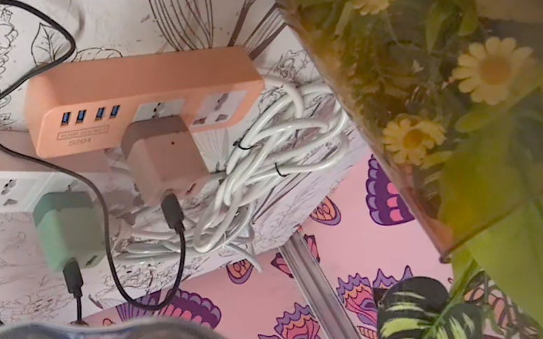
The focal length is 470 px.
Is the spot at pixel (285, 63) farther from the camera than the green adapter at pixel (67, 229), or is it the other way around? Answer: The spot at pixel (285, 63)
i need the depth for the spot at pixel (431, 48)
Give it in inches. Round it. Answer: About 10 in
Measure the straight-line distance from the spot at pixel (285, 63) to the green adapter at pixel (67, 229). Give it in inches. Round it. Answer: About 8 in
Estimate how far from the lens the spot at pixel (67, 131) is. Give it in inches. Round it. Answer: About 10 in
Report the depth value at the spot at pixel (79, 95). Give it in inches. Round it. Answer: About 10 in
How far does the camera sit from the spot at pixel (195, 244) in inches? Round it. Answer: About 20 in
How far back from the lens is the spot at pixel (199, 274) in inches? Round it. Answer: About 33 in
